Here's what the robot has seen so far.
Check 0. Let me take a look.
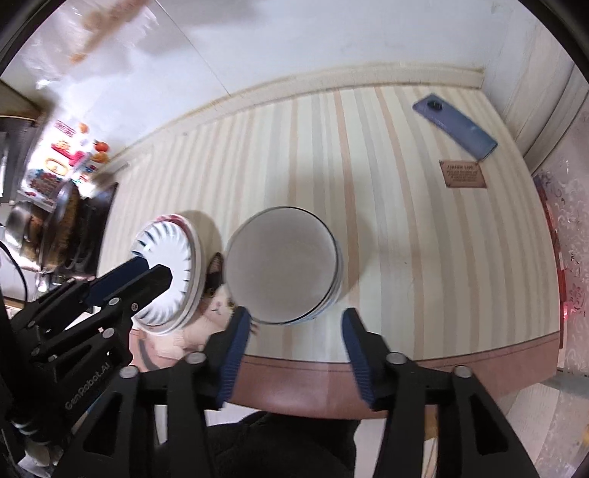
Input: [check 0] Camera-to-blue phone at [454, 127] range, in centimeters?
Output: 29.8cm
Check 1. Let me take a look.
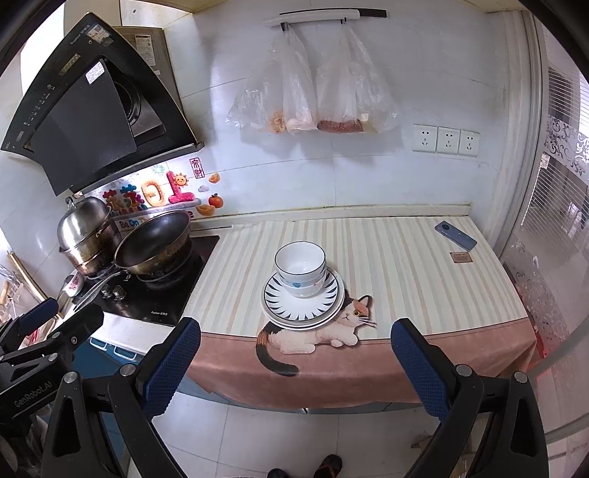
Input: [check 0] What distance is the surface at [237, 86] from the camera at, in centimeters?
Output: 40.6cm
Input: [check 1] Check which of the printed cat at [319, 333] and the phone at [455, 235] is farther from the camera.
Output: the phone
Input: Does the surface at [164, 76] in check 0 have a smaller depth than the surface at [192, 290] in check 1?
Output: yes
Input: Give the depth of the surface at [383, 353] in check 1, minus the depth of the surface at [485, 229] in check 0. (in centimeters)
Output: 18.6cm
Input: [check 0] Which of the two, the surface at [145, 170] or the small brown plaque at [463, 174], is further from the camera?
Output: the surface at [145, 170]
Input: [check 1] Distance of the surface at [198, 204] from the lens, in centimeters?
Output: 86.6cm
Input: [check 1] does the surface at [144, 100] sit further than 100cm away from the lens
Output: no
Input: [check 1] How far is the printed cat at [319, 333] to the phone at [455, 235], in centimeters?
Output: 57.4cm
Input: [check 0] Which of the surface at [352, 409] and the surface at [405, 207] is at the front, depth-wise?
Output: the surface at [352, 409]
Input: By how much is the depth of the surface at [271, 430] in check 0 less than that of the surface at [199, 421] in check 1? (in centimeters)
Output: 62.0cm
